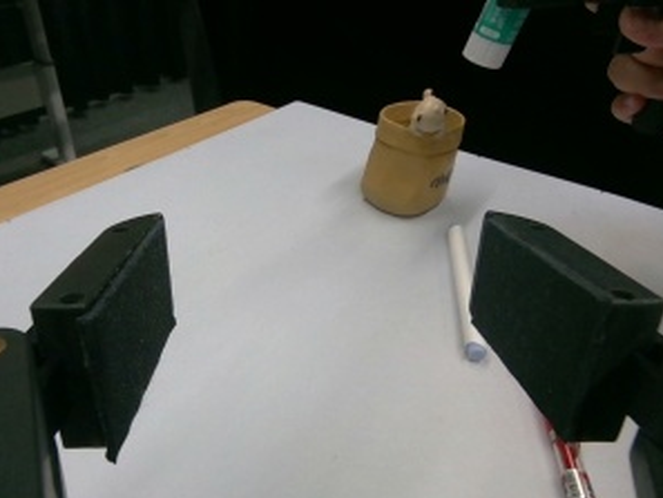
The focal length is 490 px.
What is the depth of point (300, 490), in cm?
23.0
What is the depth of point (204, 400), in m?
0.268
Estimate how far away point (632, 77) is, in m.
0.295
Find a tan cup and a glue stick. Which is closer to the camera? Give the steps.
Tan cup: at (409, 164), depth ≈ 39.9 cm
Glue stick: at (498, 23), depth ≈ 28.0 cm
Depths: 28.0 < 39.9
Closer to the camera: glue stick
